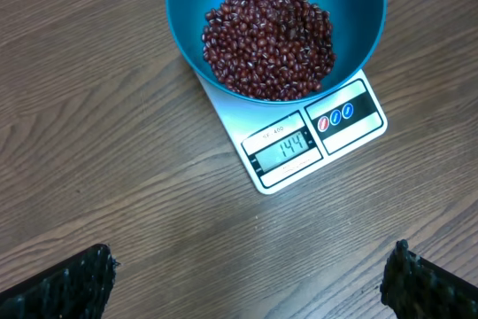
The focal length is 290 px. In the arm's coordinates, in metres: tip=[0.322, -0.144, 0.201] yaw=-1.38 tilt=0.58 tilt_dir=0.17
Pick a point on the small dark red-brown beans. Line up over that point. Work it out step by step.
Small dark red-brown beans: pixel (269, 46)
Spot straight below the gripper: (250, 216)
Gap right in the picture ≈ 0.015 m
Gap up in the picture ≈ 0.154 m
Picture right, in the arm's axes = (cos(yaw), sin(yaw)) = (cos(-1.38), sin(-1.38)) = (0.190, -0.982)
Picture up, in the arm's axes = (-sin(yaw), cos(yaw)) = (0.982, 0.190)
Move = gap right × picture right + gap up × picture up = 0.015 × (0.190, -0.982) + 0.154 × (0.982, 0.190) = (0.154, 0.015) m
New position = tip + move = (0.322, -0.144) + (0.154, 0.015) = (0.476, -0.129) m
Length of the move = √(0.154² + 0.015²) = 0.155 m
Lined up already (within 0.02 m)? 0.155 ≥ 0.02, so no
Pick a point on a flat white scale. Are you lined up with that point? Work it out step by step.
Flat white scale: pixel (359, 120)
Spot straight below the gripper: (250, 216)
Gap right in the picture ≈ 0.111 m
Gap up in the picture ≈ 0.100 m
Picture right, in the arm's axes = (cos(yaw), sin(yaw)) = (cos(-1.38), sin(-1.38)) = (0.190, -0.982)
Picture up, in the arm's axes = (-sin(yaw), cos(yaw)) = (0.982, 0.190)
Move = gap right × picture right + gap up × picture up = 0.111 × (0.190, -0.982) + 0.100 × (0.982, 0.190) = (0.119, -0.090) m
New position = tip + move = (0.322, -0.144) + (0.119, -0.090) = (0.441, -0.234) m
Length of the move = √(0.119² + (-0.090)²) = 0.149 m
Lined up (within 0.02 m)? 0.149 ≥ 0.02, so no
